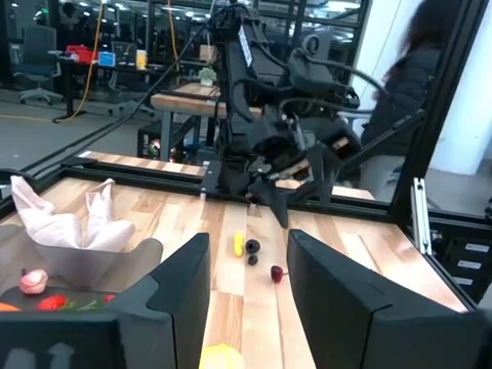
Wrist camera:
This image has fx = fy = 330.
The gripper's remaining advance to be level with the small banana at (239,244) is 38.5 centimetres.
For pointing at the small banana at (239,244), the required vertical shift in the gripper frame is down.
